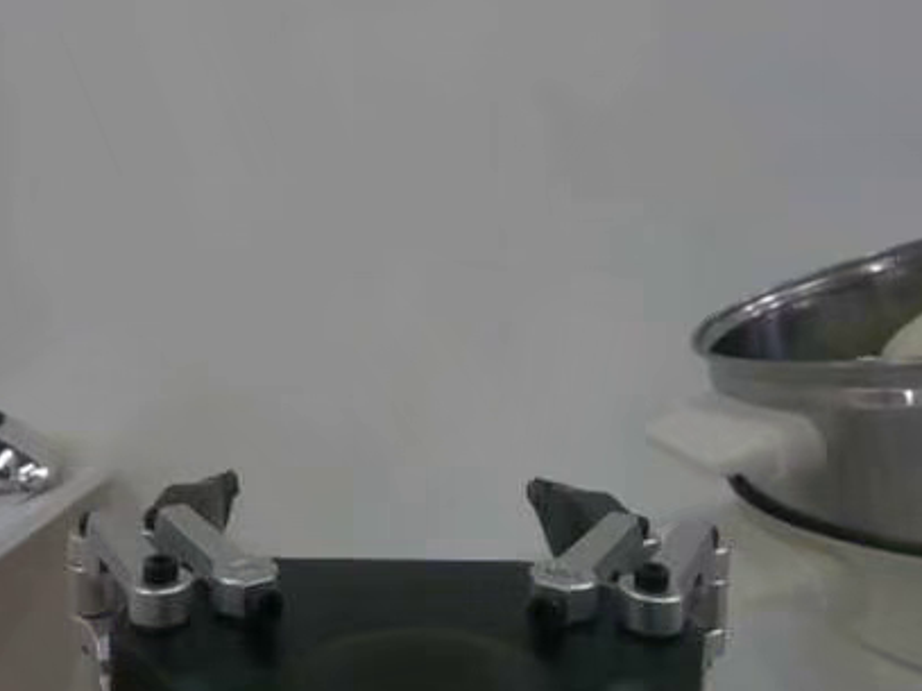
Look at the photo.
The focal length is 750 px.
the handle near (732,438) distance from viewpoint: 0.307 metres.
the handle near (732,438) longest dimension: 0.073 metres.
